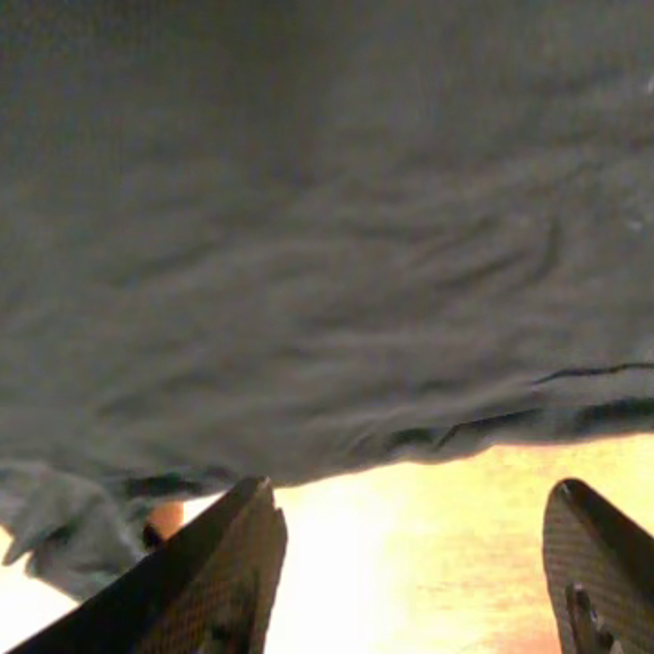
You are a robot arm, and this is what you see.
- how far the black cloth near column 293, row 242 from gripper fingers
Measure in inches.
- It measures 6.8 inches.
